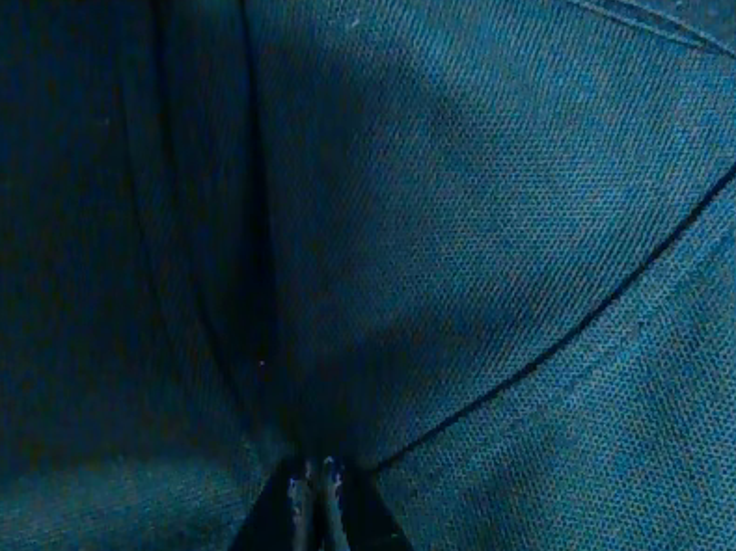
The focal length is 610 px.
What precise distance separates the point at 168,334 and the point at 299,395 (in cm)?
2.6

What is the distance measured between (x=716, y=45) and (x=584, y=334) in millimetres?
62

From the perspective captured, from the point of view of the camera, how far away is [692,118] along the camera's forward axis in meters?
0.12

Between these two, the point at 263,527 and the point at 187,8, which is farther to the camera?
the point at 187,8

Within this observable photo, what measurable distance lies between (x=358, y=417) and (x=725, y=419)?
66 mm

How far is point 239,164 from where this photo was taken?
0.10 m

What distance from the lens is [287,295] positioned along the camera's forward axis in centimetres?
10.5

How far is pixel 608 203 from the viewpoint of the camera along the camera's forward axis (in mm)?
113

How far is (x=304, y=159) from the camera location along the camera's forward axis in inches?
4.10

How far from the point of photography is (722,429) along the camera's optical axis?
113mm

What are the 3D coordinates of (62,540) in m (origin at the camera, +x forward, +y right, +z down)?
(0.105, -0.056, 0.048)

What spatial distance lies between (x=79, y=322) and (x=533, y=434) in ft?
0.27

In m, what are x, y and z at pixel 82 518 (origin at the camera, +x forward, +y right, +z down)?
(0.105, -0.052, 0.044)

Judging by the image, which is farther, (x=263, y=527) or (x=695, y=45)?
(x=695, y=45)

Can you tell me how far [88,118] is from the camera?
0.334 ft

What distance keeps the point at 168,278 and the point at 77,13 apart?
1.91 inches

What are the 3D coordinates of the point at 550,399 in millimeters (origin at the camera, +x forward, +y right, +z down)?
(109, 32, 22)

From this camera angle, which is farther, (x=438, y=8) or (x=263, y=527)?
(x=438, y=8)

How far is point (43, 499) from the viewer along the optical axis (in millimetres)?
104

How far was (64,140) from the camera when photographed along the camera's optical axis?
0.333 feet

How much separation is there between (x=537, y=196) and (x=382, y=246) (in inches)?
1.15
